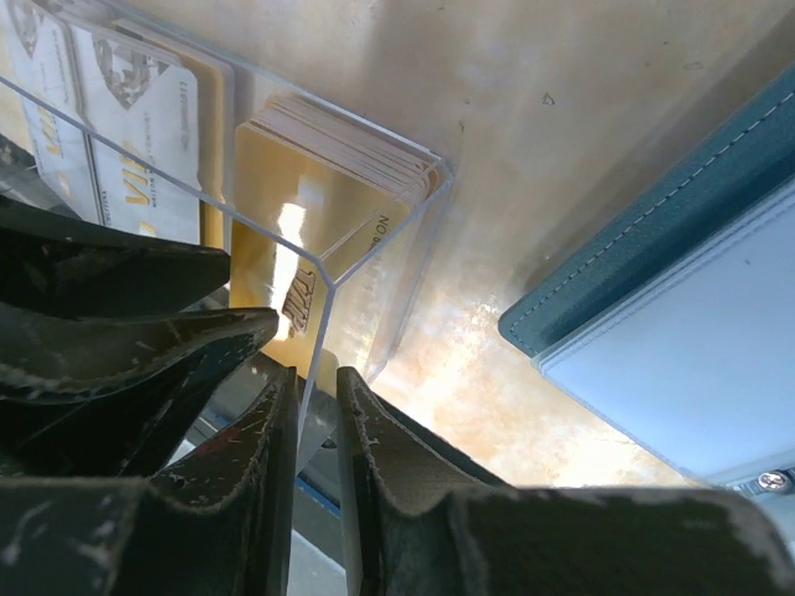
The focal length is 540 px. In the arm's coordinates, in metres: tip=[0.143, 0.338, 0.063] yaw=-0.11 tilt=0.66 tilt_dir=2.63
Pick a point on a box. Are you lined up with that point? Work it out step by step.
Box: at (379, 268)
Going straight down, the gripper lands at: (377, 318)
Offset right in the image ≈ 0.001 m
Offset up in the image ≈ 0.020 m
Image right, in the arm's axes = (cos(yaw), sin(yaw)) = (cos(-0.11), sin(-0.11)) = (0.994, -0.110)
Image up, in the arm's axes = (-sin(yaw), cos(yaw)) = (0.110, 0.994)
Move = offset right * image right + offset up * image up = 0.001 * (0.994, -0.110) + 0.020 * (0.110, 0.994) = (0.003, 0.020) m
Goal = tip + move = (0.143, 0.338) + (0.003, 0.020) = (0.146, 0.358) m
Distance to move = sqrt(0.003^2 + 0.020^2) = 0.02022 m
Lined up (within 0.02 m)? 0.02022 >= 0.02, so no
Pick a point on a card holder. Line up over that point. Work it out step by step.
Card holder: at (699, 284)
Going straight down, the gripper lands at: (377, 318)
Offset right in the image ≈ 0.075 m
Offset up in the image ≈ 0.044 m
Image right, in the arm's axes = (cos(yaw), sin(yaw)) = (cos(-0.11), sin(-0.11)) = (0.994, -0.110)
Image up, in the arm's axes = (-sin(yaw), cos(yaw)) = (0.110, 0.994)
Move = offset right * image right + offset up * image up = 0.075 * (0.994, -0.110) + 0.044 * (0.110, 0.994) = (0.079, 0.035) m
Goal = tip + move = (0.143, 0.338) + (0.079, 0.035) = (0.222, 0.373) m
Distance to move = sqrt(0.079^2 + 0.035^2) = 0.086 m
Already lined up (within 0.02 m)? 0.086 >= 0.02, so no
